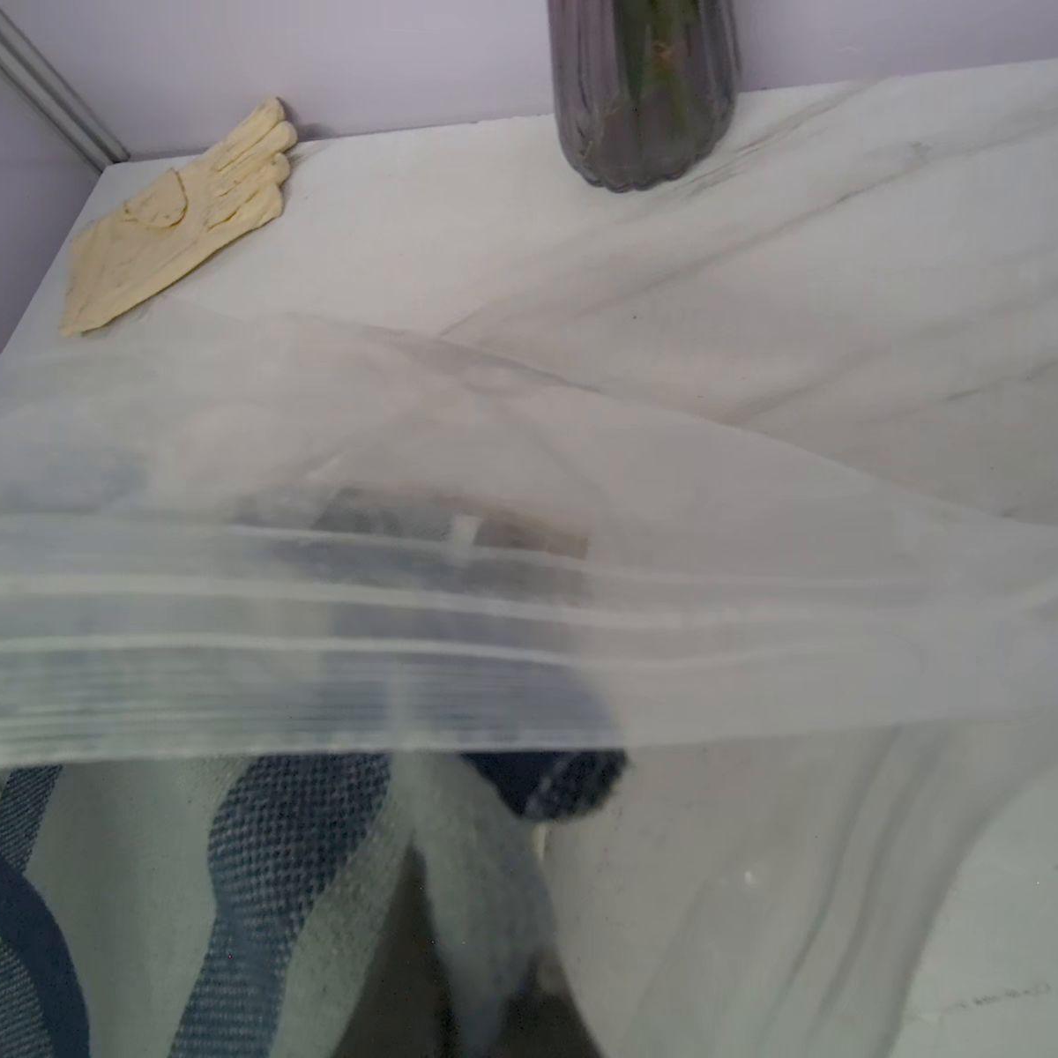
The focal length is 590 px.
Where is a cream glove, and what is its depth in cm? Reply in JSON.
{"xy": [212, 200], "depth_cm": 53.6}
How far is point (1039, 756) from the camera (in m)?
0.21
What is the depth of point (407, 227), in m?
0.44
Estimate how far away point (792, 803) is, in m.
0.23
